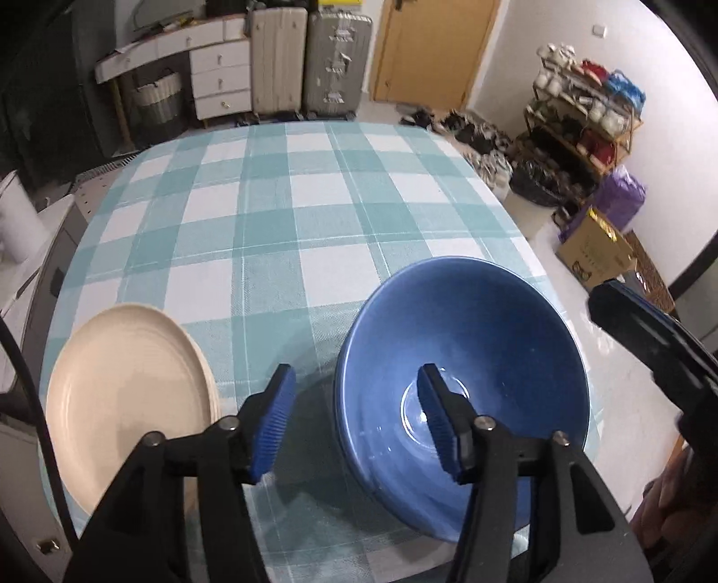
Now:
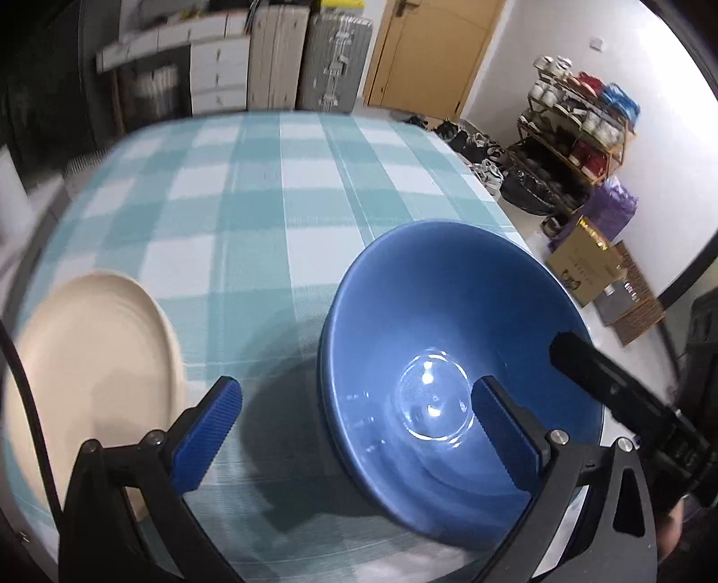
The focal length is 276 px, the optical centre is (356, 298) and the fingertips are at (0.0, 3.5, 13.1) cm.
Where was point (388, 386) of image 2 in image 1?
[396, 400]
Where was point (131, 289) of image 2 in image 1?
[158, 319]
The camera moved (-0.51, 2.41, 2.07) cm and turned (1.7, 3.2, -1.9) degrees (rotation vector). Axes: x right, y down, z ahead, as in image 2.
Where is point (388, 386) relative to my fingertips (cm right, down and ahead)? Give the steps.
Same point in image 1: (396, 400)
Lens distortion: too large to triangulate
Depth ≈ 15.5 cm
Right of the camera ≈ 1.9 cm
Down from the camera ≈ 5.1 cm
From the fingertips = (right, down, depth) − fingertips = (1.9, 5.1, 15.5) − (0.0, 3.5, 13.1) = (1.9, 1.6, 2.4) cm
If I closed now, would that point be between the fingertips? no
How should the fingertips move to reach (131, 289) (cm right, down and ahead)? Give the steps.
Same point in image 1: (158, 319)
Lens distortion: too large to triangulate
Depth ≈ 15.4 cm
Right of the camera ≈ -16.6 cm
Down from the camera ≈ -0.7 cm
From the fingertips = (right, down, depth) − fingertips = (-16.6, -0.7, 15.4) − (0.0, 3.5, 13.1) = (-16.6, -4.2, 2.3) cm
If I closed now, would that point be between the fingertips? no
